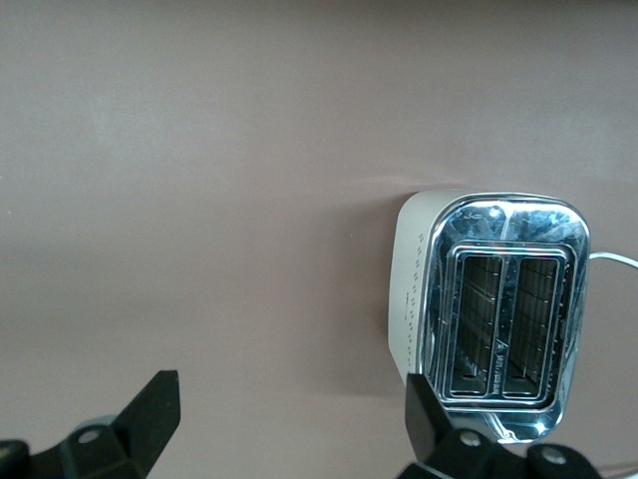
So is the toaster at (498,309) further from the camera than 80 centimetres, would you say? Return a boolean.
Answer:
false
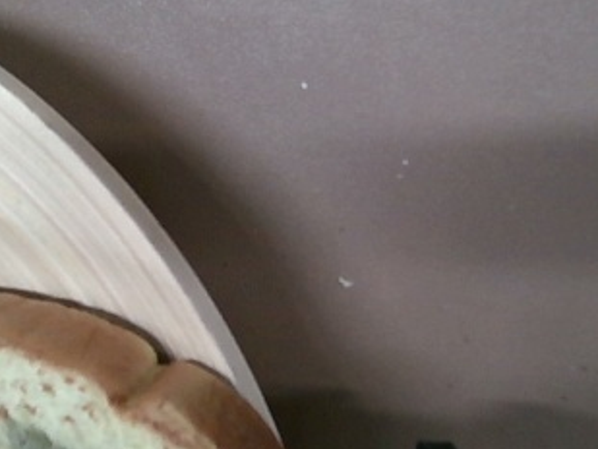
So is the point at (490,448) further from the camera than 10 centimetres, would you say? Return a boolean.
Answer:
true
